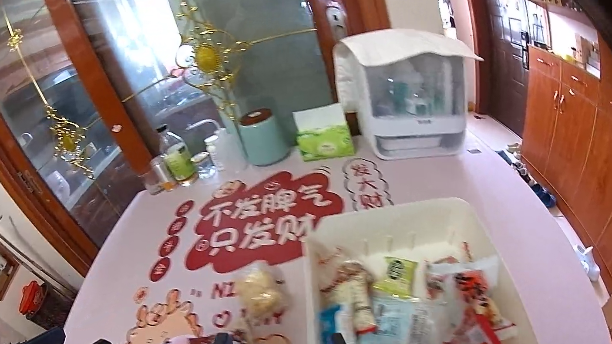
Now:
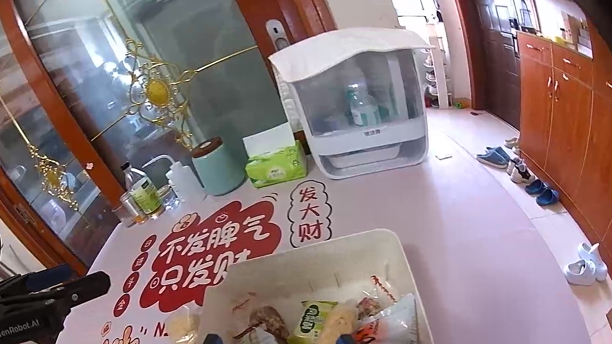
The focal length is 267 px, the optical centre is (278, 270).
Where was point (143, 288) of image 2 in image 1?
[188, 251]
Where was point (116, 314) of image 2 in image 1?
[153, 278]
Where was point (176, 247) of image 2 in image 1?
[224, 212]
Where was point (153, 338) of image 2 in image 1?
[210, 300]
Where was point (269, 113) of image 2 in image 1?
[313, 93]
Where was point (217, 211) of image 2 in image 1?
[266, 179]
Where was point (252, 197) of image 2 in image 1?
[302, 168]
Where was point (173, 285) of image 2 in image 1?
[229, 247]
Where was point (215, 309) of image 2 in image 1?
[311, 260]
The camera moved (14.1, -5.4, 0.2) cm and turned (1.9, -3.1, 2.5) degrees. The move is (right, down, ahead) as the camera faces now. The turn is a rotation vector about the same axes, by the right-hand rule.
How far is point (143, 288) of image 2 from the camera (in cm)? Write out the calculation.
Same point in image 1: (188, 251)
Lens distortion: too large to triangulate
Depth by eye ~ 54.1 cm
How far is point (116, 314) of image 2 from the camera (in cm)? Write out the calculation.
Same point in image 1: (153, 278)
Lens distortion: too large to triangulate
Depth by eye ~ 52.4 cm
